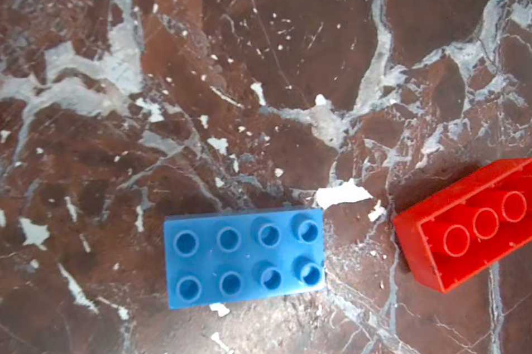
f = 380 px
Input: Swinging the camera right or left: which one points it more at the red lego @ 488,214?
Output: Right
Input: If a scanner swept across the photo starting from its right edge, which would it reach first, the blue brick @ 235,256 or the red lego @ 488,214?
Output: The red lego
